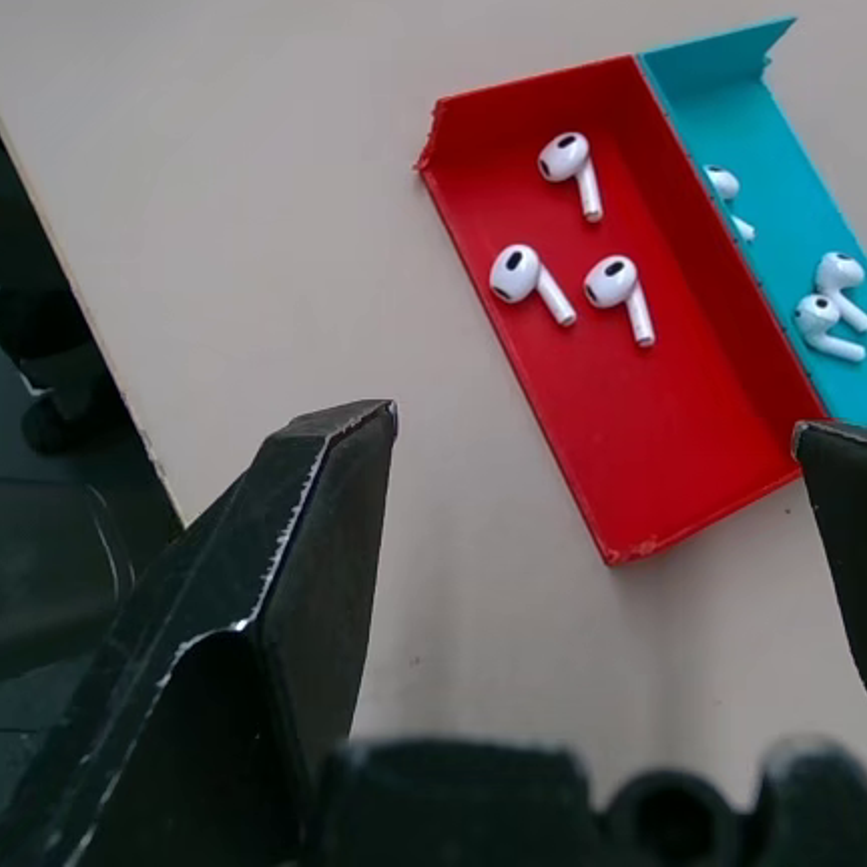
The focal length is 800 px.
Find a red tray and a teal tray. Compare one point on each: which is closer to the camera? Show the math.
Red tray: pixel (667, 434), depth ≈ 25.8 cm
Teal tray: pixel (707, 83), depth ≈ 30.5 cm
Comparison: 25.8 < 30.5
Closer to the camera: red tray
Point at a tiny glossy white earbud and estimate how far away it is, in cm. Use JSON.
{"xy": [520, 273], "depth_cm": 24.8}
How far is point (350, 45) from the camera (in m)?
0.28
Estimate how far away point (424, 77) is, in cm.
28.0
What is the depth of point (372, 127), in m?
0.27
